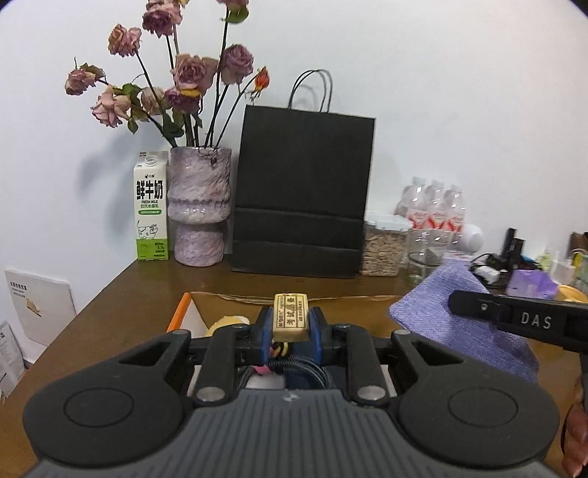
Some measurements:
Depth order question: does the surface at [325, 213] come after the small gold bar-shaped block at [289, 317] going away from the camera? yes
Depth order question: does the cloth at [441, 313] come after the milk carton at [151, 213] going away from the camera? no
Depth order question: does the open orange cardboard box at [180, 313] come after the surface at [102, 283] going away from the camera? no
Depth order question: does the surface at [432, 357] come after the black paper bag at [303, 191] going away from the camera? no
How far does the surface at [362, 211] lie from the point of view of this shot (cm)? about 53 cm
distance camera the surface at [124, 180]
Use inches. about 23 in
